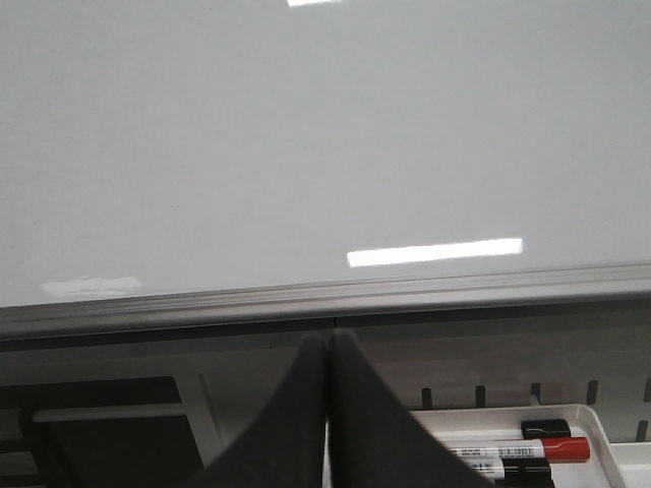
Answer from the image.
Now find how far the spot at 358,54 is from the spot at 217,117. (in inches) approx. 4.0 inches
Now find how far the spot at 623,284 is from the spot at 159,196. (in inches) approx. 11.2 inches
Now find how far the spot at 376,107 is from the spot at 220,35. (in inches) approx. 4.6 inches
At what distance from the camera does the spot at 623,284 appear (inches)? approx. 11.0 inches
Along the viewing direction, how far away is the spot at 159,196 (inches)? approx. 12.9 inches
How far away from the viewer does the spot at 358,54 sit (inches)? approx. 12.6 inches
